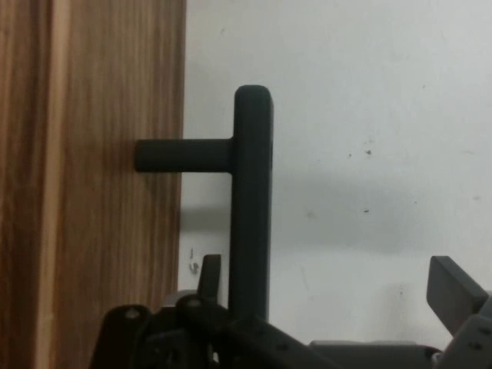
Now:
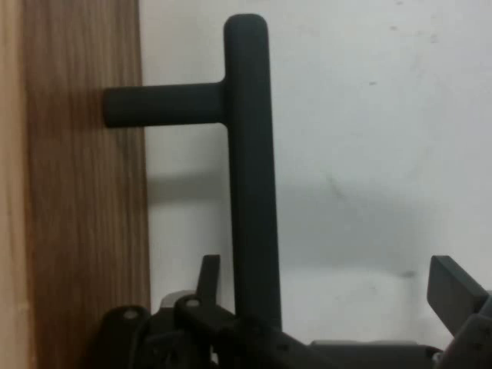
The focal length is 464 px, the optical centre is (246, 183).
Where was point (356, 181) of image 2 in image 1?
out of view
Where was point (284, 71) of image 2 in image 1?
out of view
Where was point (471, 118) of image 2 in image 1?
out of view
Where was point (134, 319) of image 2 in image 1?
on the gripper
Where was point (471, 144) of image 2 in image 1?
out of view
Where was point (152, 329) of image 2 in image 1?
on the gripper
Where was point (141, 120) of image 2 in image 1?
moved
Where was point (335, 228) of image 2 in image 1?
out of view
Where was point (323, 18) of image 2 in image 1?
out of view
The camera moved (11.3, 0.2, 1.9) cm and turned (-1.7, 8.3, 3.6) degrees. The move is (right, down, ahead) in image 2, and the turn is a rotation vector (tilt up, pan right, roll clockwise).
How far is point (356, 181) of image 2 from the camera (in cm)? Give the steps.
Same point in image 1: out of view, so can't triangulate
Estimated depth ≈ 22.5 cm
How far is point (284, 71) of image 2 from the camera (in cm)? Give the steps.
Same point in image 1: out of view, so can't triangulate
Estimated depth ≈ 22.8 cm
